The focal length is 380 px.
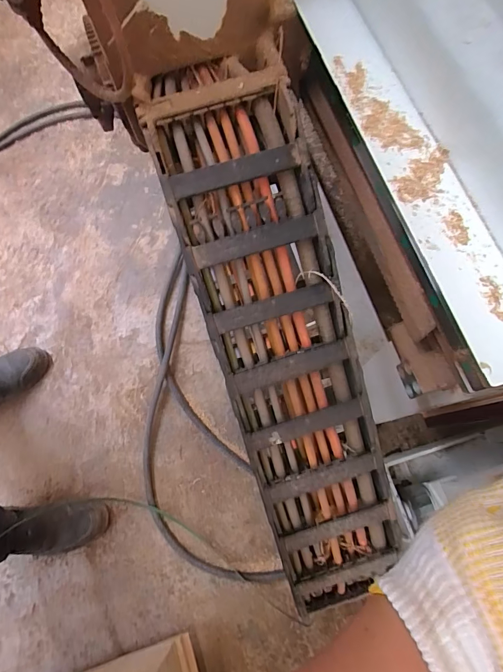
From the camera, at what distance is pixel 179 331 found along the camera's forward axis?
95.3 centimetres

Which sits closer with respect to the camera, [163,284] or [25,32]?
[163,284]

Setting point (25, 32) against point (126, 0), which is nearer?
point (126, 0)

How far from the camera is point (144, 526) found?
2.695 ft

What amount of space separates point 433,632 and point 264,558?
66.3 cm

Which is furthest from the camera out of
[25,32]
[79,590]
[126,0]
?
[25,32]

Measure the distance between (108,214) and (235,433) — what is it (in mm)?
697

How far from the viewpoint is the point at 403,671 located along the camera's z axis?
19.2 centimetres

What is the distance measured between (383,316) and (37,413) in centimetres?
86.2

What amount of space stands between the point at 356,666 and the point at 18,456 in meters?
0.909

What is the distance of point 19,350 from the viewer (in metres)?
0.923

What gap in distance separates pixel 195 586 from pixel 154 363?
489 millimetres

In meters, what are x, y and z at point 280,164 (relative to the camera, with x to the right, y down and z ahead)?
(0.028, -0.163, 0.358)

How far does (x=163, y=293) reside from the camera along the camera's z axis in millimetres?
975

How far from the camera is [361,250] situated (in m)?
0.967

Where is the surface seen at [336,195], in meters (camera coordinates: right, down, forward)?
(0.231, -0.382, 1.023)

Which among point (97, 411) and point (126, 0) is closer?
point (126, 0)

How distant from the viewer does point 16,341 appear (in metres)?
0.949

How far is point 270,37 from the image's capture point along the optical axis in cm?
36.1

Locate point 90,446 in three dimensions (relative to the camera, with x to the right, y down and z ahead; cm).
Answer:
(-37.3, 25.7, 87.5)

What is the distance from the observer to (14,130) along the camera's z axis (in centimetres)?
114.9

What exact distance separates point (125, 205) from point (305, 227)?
848 mm

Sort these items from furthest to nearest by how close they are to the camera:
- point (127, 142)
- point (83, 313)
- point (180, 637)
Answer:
point (127, 142)
point (83, 313)
point (180, 637)
